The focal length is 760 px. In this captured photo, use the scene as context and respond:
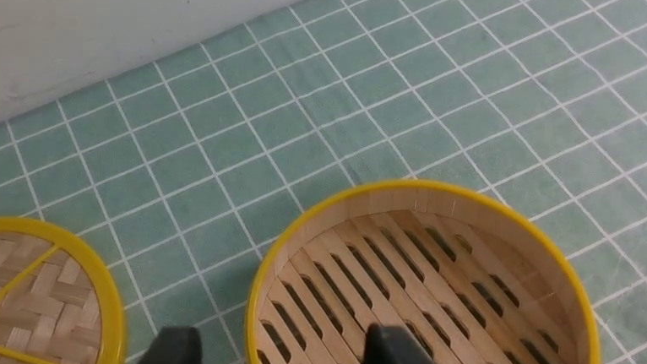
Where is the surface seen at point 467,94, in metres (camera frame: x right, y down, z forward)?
(0.127, -0.078, 0.695)

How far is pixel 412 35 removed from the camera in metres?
0.736

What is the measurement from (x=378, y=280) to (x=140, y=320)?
0.600 ft

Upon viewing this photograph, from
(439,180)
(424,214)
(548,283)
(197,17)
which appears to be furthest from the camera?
(197,17)

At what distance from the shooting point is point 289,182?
0.642 m

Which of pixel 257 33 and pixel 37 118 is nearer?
pixel 37 118

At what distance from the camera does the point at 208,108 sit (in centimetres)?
68.9

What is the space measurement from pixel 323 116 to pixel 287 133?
0.037 meters

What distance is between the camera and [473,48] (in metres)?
0.726

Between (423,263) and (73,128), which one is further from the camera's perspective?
(73,128)

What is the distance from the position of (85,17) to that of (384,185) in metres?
0.295

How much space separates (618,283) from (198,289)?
31.4cm

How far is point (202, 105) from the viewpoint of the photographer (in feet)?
2.269

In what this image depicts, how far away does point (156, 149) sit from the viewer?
663 mm

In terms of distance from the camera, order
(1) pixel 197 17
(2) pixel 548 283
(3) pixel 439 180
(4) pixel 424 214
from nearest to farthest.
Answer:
1. (2) pixel 548 283
2. (4) pixel 424 214
3. (3) pixel 439 180
4. (1) pixel 197 17

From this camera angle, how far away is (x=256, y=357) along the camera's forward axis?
48.6 centimetres

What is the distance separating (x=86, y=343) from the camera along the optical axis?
54.2cm

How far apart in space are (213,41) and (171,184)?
168mm

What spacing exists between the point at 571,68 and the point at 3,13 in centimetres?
49.1

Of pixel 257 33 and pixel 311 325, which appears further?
pixel 257 33

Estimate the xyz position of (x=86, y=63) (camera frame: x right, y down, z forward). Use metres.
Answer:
(-0.216, -0.108, 0.679)

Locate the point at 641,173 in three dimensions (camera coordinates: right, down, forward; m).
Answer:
(0.254, -0.007, 0.644)

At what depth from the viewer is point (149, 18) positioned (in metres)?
0.675
